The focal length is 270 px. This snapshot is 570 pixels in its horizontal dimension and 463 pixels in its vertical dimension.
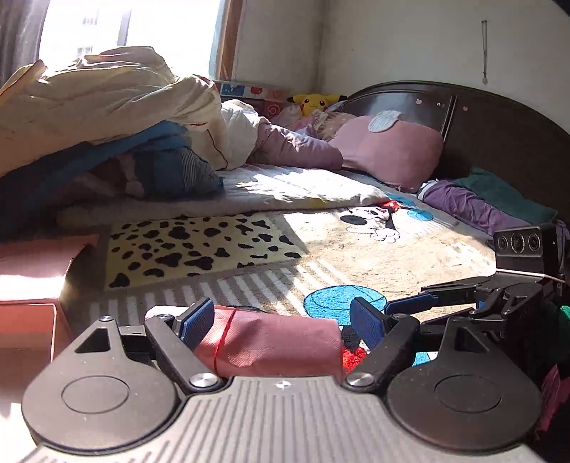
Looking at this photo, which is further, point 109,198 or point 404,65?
point 404,65

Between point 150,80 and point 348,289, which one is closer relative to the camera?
point 348,289

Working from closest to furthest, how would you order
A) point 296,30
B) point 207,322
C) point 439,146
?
point 207,322 → point 439,146 → point 296,30

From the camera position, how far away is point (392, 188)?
941 millimetres

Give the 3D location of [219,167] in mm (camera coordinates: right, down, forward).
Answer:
(-207, -229, 851)

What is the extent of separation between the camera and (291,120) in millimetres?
1744

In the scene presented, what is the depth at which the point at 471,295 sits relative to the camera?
0.221 meters

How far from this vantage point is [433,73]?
3.568ft

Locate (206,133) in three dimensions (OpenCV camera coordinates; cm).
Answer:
(-25.5, -34.7, 82.6)

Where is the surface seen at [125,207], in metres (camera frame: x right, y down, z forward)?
(-0.317, -0.059, 0.470)

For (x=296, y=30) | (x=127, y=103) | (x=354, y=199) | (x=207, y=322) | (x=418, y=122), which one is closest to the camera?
(x=207, y=322)

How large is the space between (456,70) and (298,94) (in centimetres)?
121.4

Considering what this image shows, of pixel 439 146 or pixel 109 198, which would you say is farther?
pixel 439 146

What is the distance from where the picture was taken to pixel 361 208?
2.195ft

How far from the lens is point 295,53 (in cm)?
169.8

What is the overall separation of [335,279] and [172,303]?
0.734ft

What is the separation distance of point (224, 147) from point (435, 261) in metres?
0.738

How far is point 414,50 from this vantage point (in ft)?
3.706

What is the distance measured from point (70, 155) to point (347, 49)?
1.904m

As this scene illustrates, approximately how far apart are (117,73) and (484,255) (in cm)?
91.8

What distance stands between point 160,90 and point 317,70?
1.844 meters

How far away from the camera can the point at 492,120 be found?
2.738 feet

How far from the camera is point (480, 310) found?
165mm
